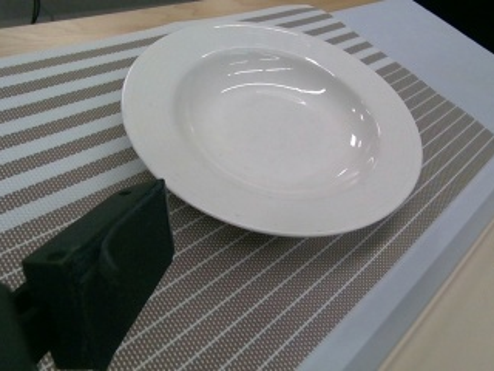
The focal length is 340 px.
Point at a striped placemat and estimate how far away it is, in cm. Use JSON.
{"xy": [257, 292], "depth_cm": 19.0}
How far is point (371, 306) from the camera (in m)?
0.204
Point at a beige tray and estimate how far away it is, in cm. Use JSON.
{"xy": [487, 328], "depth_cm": 21.1}
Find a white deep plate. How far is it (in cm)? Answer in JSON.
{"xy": [270, 127], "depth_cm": 26.7}
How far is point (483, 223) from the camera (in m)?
0.272
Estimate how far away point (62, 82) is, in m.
0.246
